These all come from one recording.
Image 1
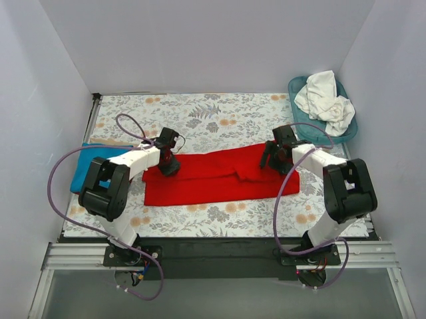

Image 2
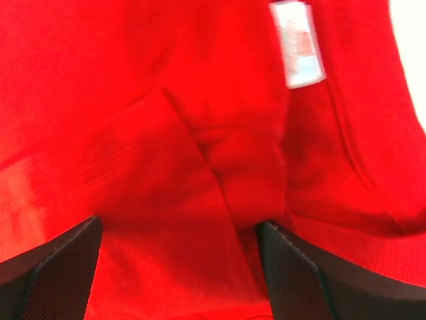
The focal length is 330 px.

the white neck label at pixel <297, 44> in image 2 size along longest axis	2.9 centimetres
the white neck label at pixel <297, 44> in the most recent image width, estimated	1.2 centimetres
